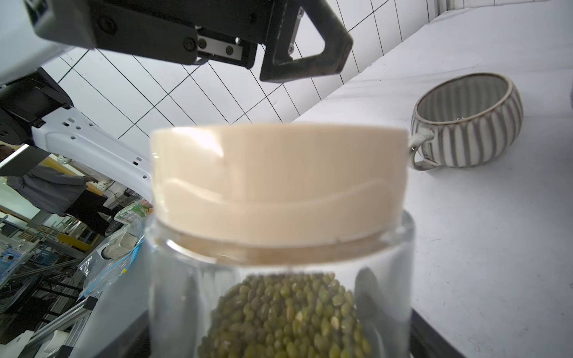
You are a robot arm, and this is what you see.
Operator: Distance from the spot at pixel (479, 66) to the ribbed mug located at (468, 121)? A rough figure will do.
Robot: roughly 25cm
Operator: How far away from the viewer does the ribbed mug located at (468, 121) sit? A rough figure will do.
Robot: 21cm from the camera.
Operator: Is the spot at pixel (479, 66) nearer the camera than the spot at pixel (73, 150), or is it the reverse?
Robot: The spot at pixel (73, 150) is in front.
Operator: What is the true 3D distance from the spot at pixel (388, 46) to the spot at pixel (73, 150)? A rough figure will do.
Robot: Looks like 78cm.
Operator: Range to the spot at pixel (133, 168)? A rough figure will do.
Robot: Roughly 34cm.
Operator: Between the spot at pixel (319, 302) and the spot at pixel (388, 46), how much farther out is the latter? A rough figure will do.
Robot: That's about 55cm.
